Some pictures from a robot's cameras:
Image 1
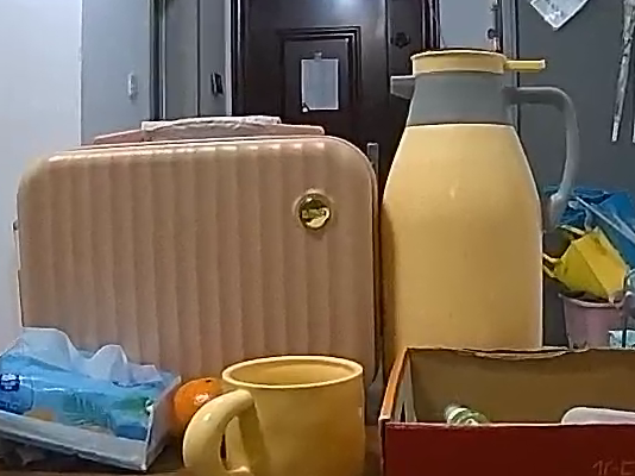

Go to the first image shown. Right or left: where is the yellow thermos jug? Right
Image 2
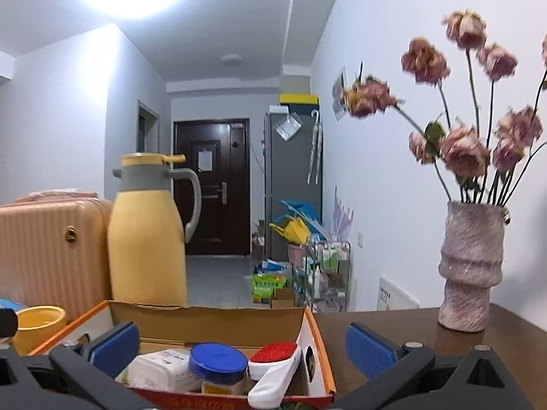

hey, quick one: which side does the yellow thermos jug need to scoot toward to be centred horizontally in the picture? Right
